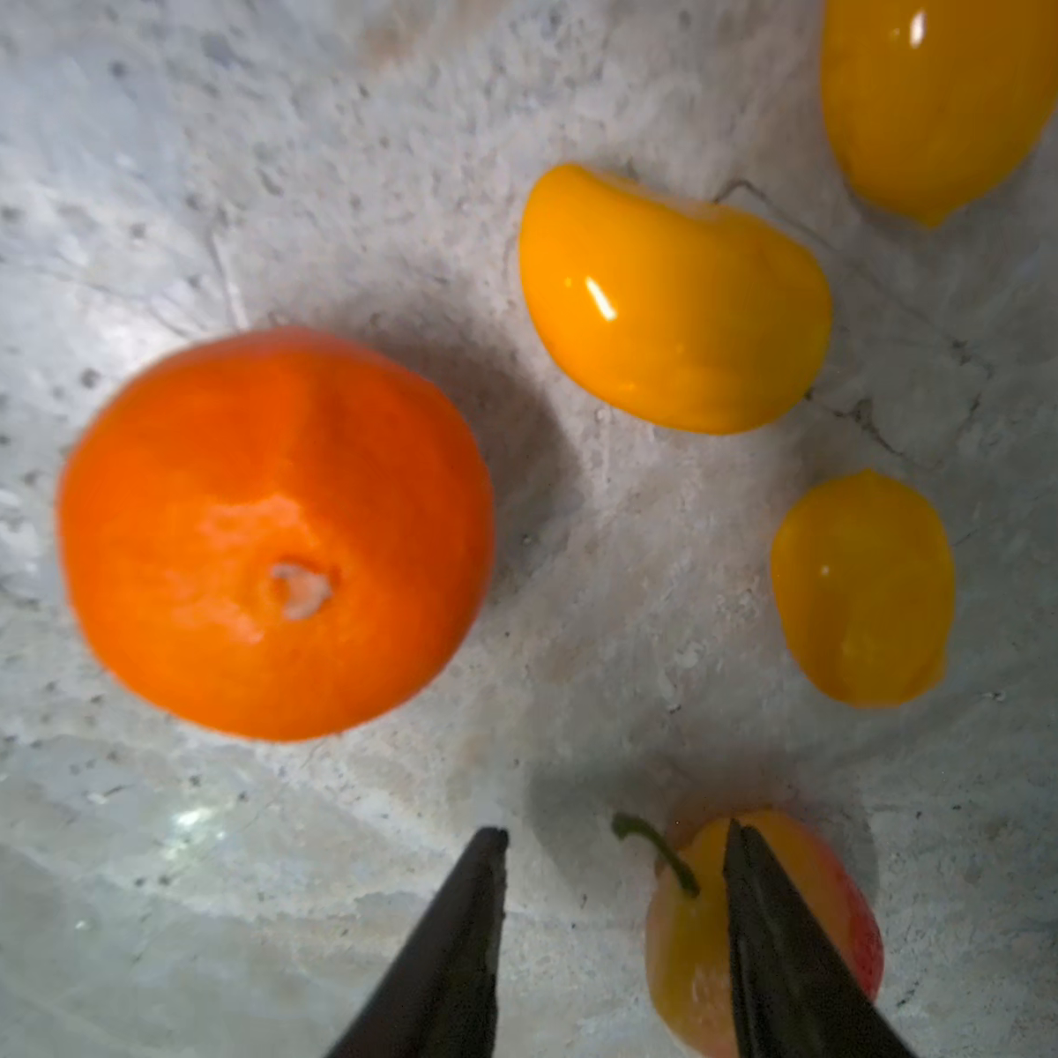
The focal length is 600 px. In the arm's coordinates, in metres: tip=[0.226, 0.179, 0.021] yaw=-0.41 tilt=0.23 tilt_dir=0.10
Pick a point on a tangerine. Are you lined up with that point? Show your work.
Tangerine: at (280, 497)
Going straight down, the gripper lands at: (588, 777)
Offset right in the image ~ -0.034 m
Offset up in the image ~ 0.064 m
Image right, in the arm's axes = (cos(yaw), sin(yaw)) = (cos(-0.41), sin(-0.41)) = (0.917, -0.399)
Image up, in the arm's axes = (-sin(yaw), cos(yaw)) = (0.399, 0.917)
Move = offset right * image right + offset up * image up = -0.034 * (0.917, -0.399) + 0.064 * (0.399, 0.917) = (-0.006, 0.072) m
Goal = tip + move = (0.226, 0.179) + (-0.006, 0.072) = (0.220, 0.251) m
Length of the move = sqrt((-0.006)**2 + 0.072**2) = 0.072 m
Lined up (within 0.02 m)? 0.072 >= 0.02, so no
